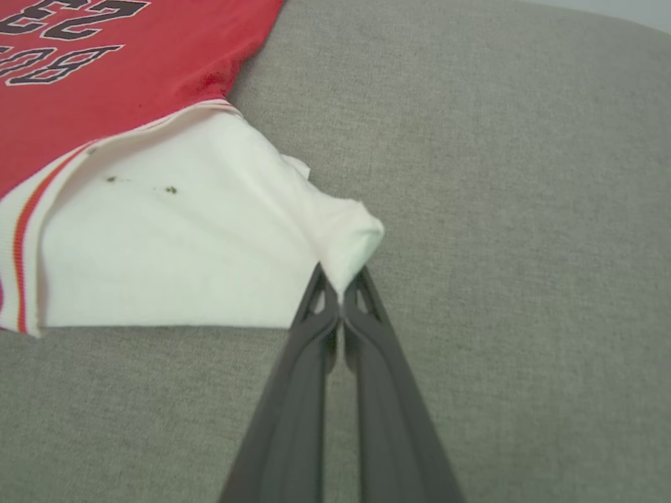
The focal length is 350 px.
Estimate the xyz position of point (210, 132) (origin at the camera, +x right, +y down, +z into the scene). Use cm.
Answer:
(-7.0, -6.7, 19.5)

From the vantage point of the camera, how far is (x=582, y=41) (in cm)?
28.6

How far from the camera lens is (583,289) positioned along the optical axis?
192 mm

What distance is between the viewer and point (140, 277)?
0.566 feet

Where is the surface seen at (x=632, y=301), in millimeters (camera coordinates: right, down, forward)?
(166, 28, 190)

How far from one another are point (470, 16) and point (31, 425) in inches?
16.20

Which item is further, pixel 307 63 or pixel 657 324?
pixel 307 63

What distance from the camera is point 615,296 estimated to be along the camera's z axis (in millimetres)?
191

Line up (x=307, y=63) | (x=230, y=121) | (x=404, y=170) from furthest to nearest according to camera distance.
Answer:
(x=307, y=63) → (x=404, y=170) → (x=230, y=121)

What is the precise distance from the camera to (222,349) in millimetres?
174

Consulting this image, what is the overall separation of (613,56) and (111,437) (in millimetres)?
438

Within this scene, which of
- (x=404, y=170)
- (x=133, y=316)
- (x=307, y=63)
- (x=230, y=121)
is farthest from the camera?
(x=307, y=63)

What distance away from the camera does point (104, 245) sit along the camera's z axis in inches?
6.92

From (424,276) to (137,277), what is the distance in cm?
14.7

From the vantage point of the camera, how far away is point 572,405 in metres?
0.168

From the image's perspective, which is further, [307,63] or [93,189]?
[307,63]

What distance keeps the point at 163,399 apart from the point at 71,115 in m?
0.191

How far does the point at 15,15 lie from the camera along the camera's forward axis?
0.272 metres

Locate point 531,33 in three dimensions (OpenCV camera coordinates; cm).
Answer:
(16.5, -18.4, 28.6)

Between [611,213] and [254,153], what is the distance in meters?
0.217

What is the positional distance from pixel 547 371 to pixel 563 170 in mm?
130

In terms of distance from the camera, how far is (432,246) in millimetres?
195

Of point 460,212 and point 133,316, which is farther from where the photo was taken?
point 460,212
